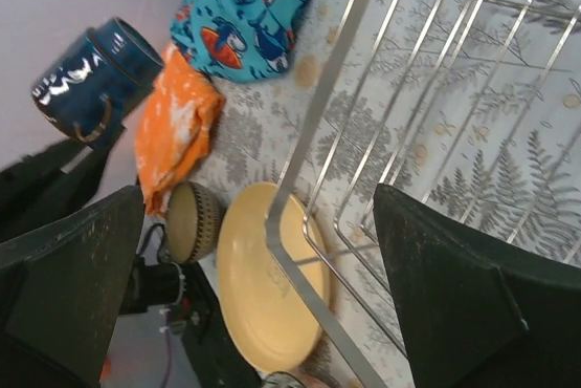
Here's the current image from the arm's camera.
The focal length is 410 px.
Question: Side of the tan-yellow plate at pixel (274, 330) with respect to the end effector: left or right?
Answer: right

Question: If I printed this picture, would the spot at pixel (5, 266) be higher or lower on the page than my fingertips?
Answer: lower

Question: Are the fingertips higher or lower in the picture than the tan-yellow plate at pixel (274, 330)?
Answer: higher

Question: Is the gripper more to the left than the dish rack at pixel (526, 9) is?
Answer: yes

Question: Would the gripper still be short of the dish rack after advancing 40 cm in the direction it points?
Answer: no

